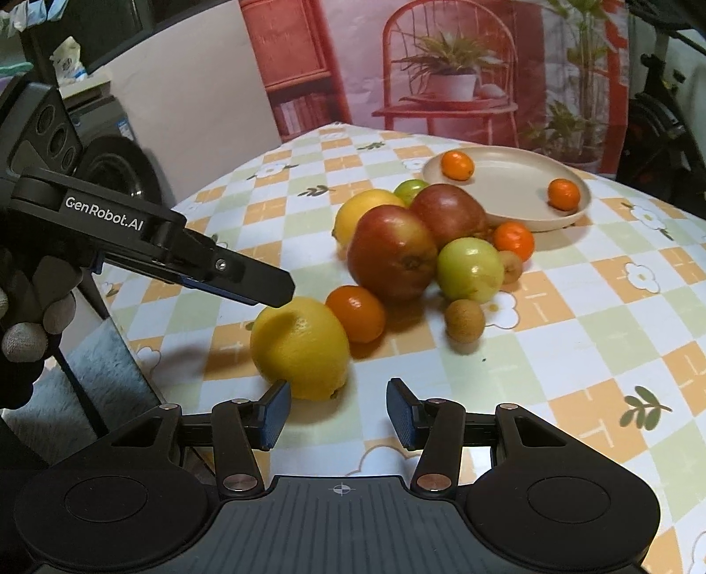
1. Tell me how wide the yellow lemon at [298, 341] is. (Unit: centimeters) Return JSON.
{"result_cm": 5.5}
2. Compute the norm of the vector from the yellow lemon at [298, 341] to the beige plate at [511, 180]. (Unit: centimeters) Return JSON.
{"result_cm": 32.9}
